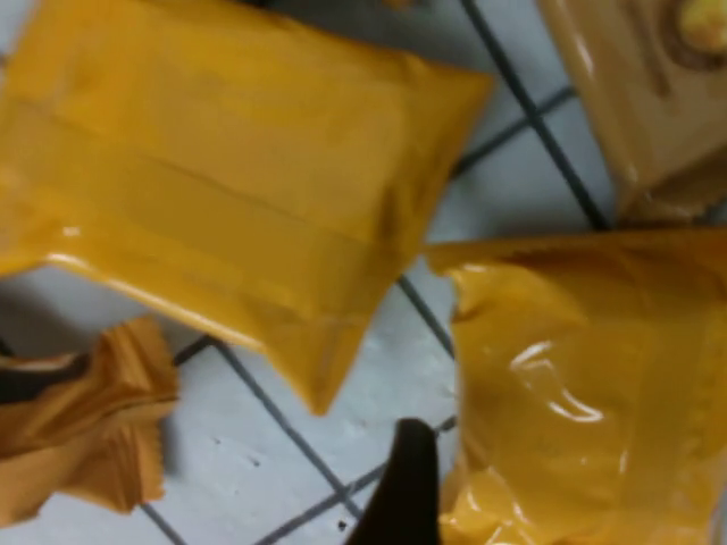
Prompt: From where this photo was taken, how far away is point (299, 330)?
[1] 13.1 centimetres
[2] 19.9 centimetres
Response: [1] 13.1 centimetres

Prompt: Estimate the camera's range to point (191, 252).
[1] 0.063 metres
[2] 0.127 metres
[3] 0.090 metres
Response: [2] 0.127 metres

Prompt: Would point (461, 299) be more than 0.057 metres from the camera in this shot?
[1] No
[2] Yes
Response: [2] Yes

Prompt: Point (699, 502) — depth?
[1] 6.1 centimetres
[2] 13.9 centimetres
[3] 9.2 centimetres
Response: [2] 13.9 centimetres

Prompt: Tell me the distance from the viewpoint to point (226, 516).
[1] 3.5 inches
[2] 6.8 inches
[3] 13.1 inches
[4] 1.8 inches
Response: [2] 6.8 inches

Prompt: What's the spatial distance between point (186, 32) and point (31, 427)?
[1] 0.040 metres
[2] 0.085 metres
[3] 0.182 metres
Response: [2] 0.085 metres

